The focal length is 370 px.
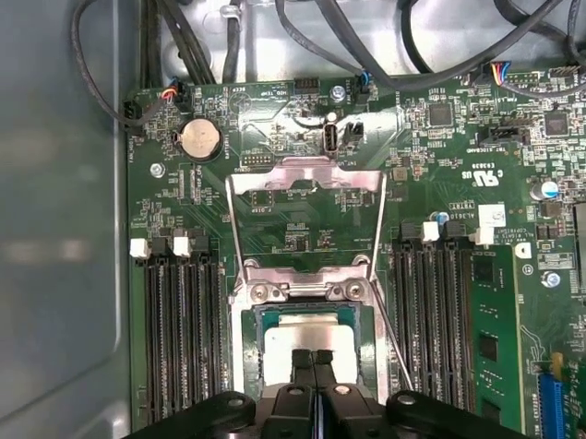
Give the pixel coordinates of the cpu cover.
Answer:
(307,172)

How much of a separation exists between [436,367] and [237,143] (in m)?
0.149

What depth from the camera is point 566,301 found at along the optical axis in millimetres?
178

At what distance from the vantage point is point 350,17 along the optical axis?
0.676ft

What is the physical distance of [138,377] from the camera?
0.180 metres

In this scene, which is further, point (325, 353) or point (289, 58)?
point (289, 58)

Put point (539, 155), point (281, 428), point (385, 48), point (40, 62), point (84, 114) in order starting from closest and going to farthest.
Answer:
point (281, 428) → point (40, 62) → point (84, 114) → point (539, 155) → point (385, 48)

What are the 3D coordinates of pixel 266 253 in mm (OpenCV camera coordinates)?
(-13, 17, 184)

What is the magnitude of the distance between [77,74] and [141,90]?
40mm

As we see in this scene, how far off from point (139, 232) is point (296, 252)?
0.081 m

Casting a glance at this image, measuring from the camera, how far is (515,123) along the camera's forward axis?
184 millimetres

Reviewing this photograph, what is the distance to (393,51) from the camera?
204mm

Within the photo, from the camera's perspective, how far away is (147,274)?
0.181 m

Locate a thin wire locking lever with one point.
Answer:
[394,344]

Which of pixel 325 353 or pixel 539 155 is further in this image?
pixel 539 155

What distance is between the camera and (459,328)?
17.6 centimetres

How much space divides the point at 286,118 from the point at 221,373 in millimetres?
133

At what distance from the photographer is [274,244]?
0.605ft

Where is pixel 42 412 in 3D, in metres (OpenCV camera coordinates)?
(-0.087, 0.067, 0.125)
